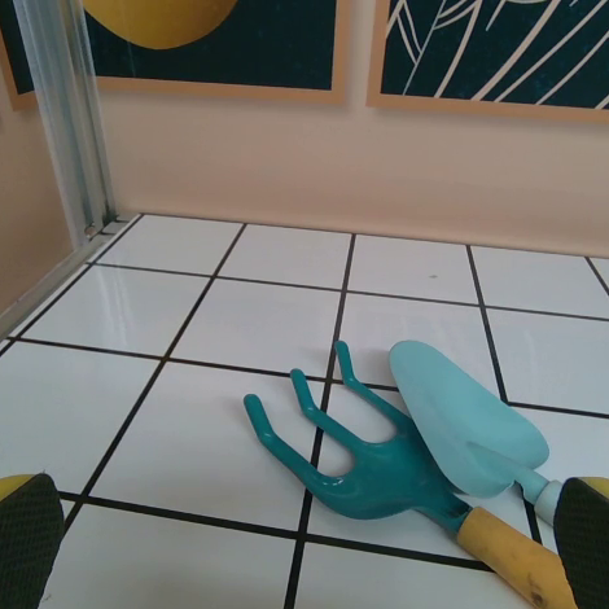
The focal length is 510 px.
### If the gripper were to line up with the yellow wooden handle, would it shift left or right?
right

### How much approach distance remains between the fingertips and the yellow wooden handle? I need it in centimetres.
roughly 6.1 centimetres

